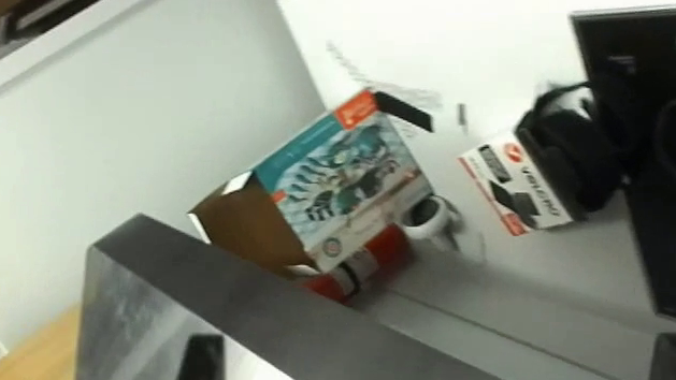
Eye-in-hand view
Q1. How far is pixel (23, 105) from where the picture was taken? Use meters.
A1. 1.45 m

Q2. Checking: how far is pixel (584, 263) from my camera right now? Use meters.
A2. 1.40 m

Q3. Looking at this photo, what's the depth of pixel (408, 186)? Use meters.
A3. 1.69 m

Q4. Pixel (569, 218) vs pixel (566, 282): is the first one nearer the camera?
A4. yep

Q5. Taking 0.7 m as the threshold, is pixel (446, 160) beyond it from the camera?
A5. yep

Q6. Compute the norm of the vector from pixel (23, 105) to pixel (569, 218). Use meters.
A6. 0.98 m

